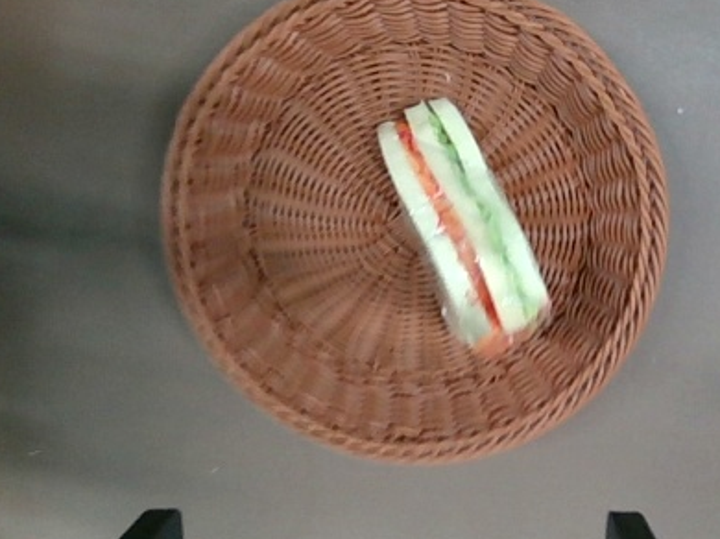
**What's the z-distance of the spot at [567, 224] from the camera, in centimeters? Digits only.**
44.1

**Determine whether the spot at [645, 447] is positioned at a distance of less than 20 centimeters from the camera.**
no

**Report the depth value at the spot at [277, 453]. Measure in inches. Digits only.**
21.1

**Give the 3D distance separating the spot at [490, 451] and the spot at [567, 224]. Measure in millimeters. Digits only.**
152

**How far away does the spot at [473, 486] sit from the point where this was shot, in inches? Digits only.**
20.5

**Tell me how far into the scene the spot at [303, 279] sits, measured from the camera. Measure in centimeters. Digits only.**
48.0

